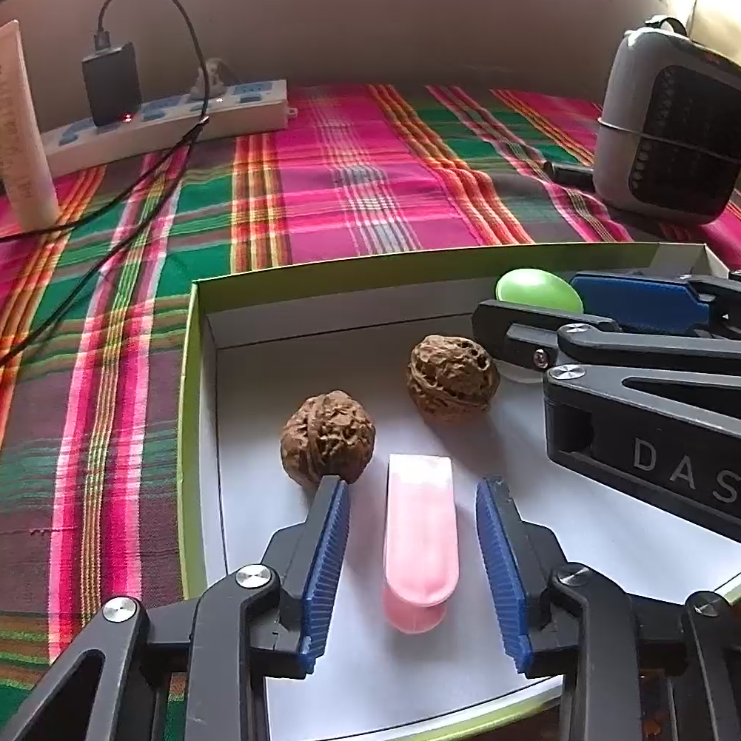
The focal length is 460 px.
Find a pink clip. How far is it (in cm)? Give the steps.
Pixel: (421, 565)
Endpoints: (385, 543), (457, 544)
Size in pixels = sqrt((457 - 385)^2 + (544 - 543)^2) = 72 px
True size: about 1.7 cm
Depth = focal length * true size / size in pixels = 460 * 1.7 / 72 = 10.9 cm
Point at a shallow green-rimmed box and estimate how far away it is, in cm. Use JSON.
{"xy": [257, 318], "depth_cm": 16.1}
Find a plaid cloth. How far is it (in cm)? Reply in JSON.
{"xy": [60, 522], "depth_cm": 11.6}
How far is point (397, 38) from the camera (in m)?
0.41
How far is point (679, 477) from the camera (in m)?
0.06
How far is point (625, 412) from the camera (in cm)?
6.7
